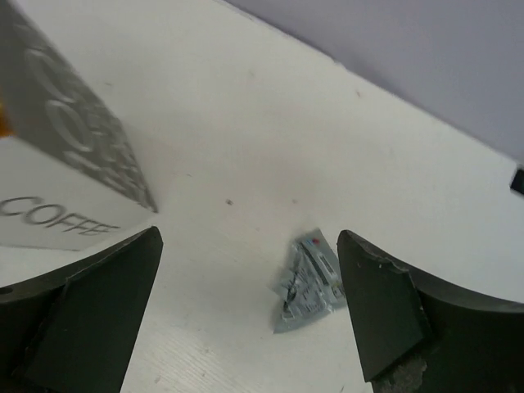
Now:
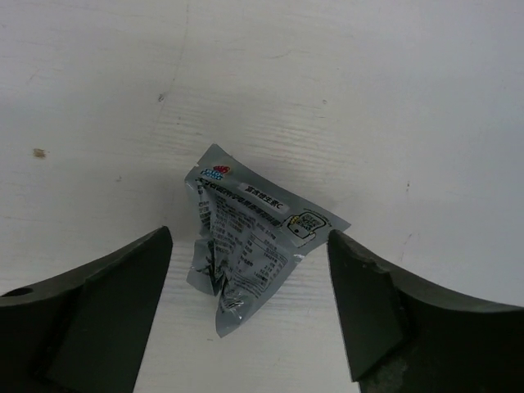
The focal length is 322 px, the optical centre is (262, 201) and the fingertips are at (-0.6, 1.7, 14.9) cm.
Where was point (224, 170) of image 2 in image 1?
[316, 242]
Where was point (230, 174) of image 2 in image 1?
[317, 245]
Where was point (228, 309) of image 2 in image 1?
[285, 319]
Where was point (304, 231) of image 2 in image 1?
[339, 293]
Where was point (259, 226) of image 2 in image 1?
[316, 281]
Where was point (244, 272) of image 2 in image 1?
[301, 301]
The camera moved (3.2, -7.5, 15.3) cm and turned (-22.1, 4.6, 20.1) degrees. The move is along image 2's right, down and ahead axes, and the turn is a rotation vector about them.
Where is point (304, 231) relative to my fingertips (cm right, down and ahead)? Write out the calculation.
Match in image 1: (339, 293)
Lens distortion: small
With the camera's turn undone = (339, 293) rotated by (22.1, -4.6, -20.1) degrees = (316, 142)
Parallax in y = 142 - 231 = -89 px
Pixels from centre = 142 - 201 = -59 px
Depth = (focal length * move down - pixels from centre * move ahead) / parallax = (322 * (-7.5) - (-59) * 15.3) / (-89) = (-2415 - (-902.7)) / (-89) = -1512.3 / (-89) = 17.0 cm
Right of the camera = (x - centre x) * depth / focal length = (304 - 262) * 17.0 / 322 = 2.2 cm
Down from the camera = (y - centre y) * depth / focal length = (231 - 201) * 17.0 / 322 = 1.6 cm
From the fingertips = (right, down, depth) - fingertips = (2.2, 1.6, 17.0) - (-0.6, 1.7, 14.9) = (2.8, -0.1, 2.1) cm
If I closed now, would that point be between the fingertips? maybe
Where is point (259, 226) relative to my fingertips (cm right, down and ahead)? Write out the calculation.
Match in image 1: (316, 281)
Lens distortion: small
With the camera's turn undone = (316, 281) rotated by (22.1, -4.6, -20.1) degrees = (292, 139)
Parallax in y = 139 - 226 = -87 px
Pixels from centre = 139 - 201 = -62 px
Depth = (focal length * move down - pixels from centre * move ahead) / parallax = (322 * (-7.5) - (-62) * 15.3) / (-87) = (-2415 - (-948.6)) / (-87) = -1466.4 / (-87) = 16.9 cm
Right of the camera = (x - centre x) * depth / focal length = (259 - 262) * 16.9 / 322 = -0.2 cm
Down from the camera = (y - centre y) * depth / focal length = (226 - 201) * 16.9 / 322 = 1.3 cm
From the fingertips = (right, down, depth) - fingertips = (-0.2, 1.3, 16.9) - (-0.6, 1.7, 14.9) = (0.4, -0.4, 2.0) cm
If I closed now, would that point be between the fingertips? no
